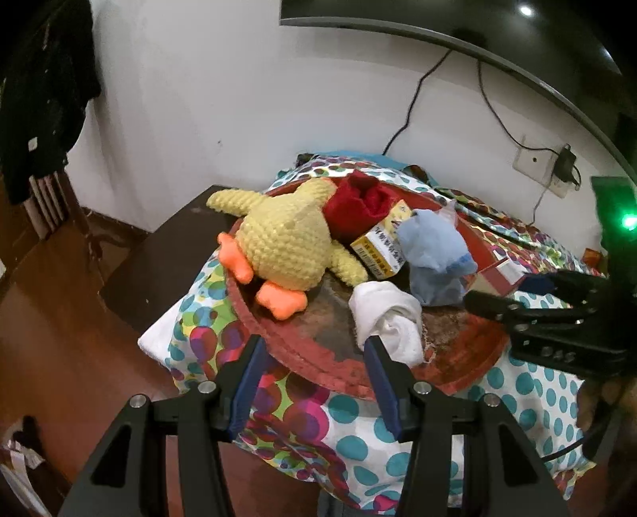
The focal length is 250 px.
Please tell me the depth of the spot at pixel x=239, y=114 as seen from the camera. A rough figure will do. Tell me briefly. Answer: Roughly 509 millimetres from the viewpoint.
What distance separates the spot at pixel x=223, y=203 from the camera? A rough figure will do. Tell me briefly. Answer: I'd say 246 millimetres.
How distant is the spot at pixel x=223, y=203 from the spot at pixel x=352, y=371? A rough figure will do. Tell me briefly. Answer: Just about 213 millimetres.
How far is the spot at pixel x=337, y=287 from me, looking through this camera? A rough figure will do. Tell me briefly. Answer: Its depth is about 251 millimetres.
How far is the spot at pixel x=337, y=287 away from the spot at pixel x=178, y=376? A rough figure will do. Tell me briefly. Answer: About 219 millimetres, straight-line.
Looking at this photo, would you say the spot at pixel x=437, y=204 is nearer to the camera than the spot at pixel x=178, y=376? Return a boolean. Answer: false
